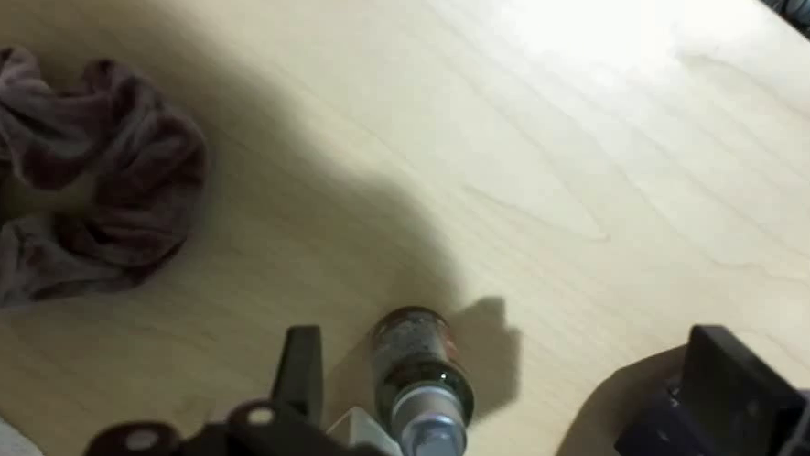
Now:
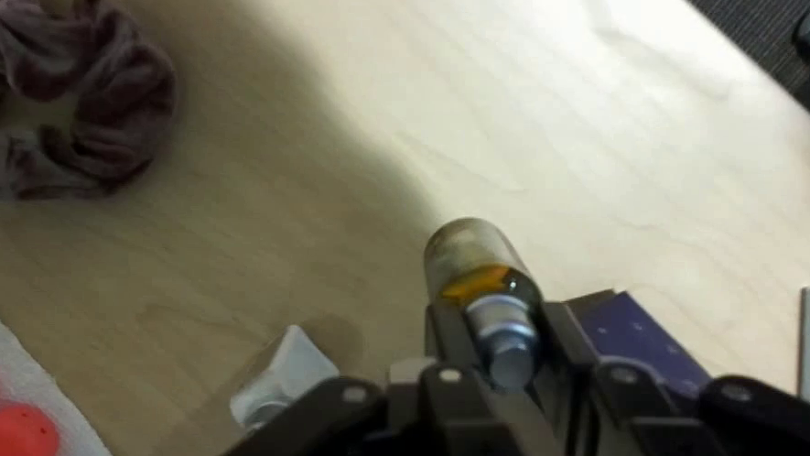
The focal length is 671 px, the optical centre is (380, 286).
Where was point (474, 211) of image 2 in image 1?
[552, 265]
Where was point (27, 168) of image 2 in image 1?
[40, 265]
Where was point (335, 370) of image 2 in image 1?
[401, 454]
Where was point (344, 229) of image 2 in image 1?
[406, 297]
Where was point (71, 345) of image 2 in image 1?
hidden
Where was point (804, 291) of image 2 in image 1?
out of view
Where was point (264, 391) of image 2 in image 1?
out of view
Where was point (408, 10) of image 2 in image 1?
[468, 47]
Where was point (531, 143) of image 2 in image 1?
[613, 185]
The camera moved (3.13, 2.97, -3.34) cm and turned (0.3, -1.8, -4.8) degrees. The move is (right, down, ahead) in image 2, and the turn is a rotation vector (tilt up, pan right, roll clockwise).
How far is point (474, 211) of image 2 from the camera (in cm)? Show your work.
Same point in image 1: (552, 265)
Lens distortion: small
Without the rotation = (552, 265) rotated by (-0.3, 1.8, 4.8) degrees = (576, 284)
Shift in x = 576 - 474 = 102 px
Pixels from centre = 576 - 380 = 196 px
Depth = (focal length * move right - pixels from centre * move ahead) / shift = (671 * 3.13 - 196 * (-3.34)) / 102 = (2100.23 - (-654.64)) / 102 = 2754.87 / 102 = 27.0 cm
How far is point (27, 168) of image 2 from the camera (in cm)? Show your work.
Same point in image 1: (40, 265)
Lens distortion: small
Without the rotation = (40, 265) rotated by (-0.3, 1.8, 4.8) degrees = (69, 242)
Shift in y = 242 - 168 = 74 px
Pixels from centre = 242 - 286 = -44 px
Depth = (focal length * move down - pixels from centre * move ahead) / shift = (671 * 2.97 - (-44) * (-3.34)) / 74 = (1992.87 - 146.96) / 74 = 1845.91 / 74 = 24.9 cm
